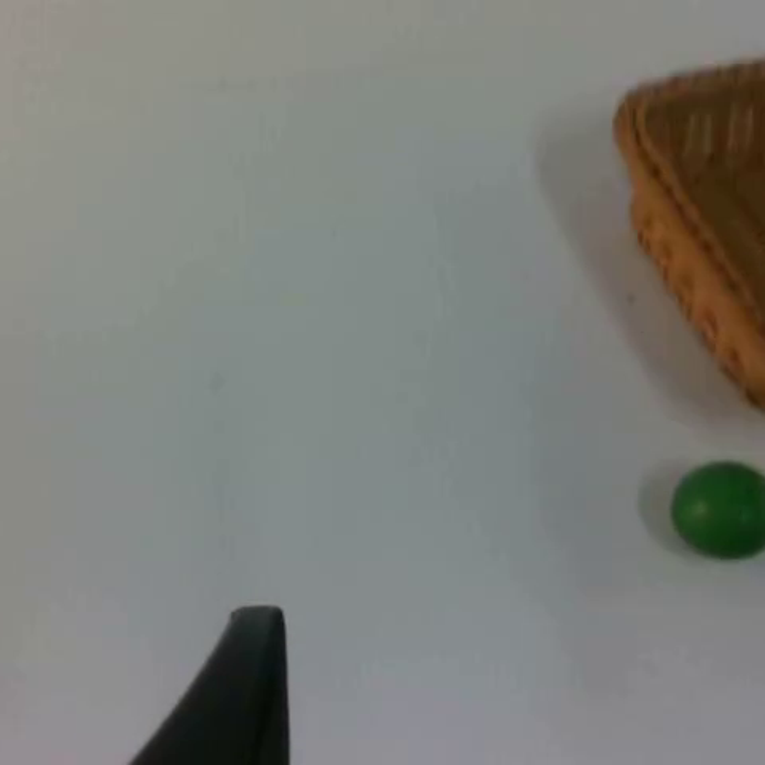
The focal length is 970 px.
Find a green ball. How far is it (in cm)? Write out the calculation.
Location: (724, 507)
Edge pixels: (726, 461), (726, 558)
Size in the image = 558 - 461 = 97 px
Physical size: about 4.2 cm
Depth = focal length * physical size / size in the image = 970 * 4.2 / 97 = 42.0 cm
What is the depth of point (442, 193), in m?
0.518
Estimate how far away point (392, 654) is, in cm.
40.3
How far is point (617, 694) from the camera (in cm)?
40.2
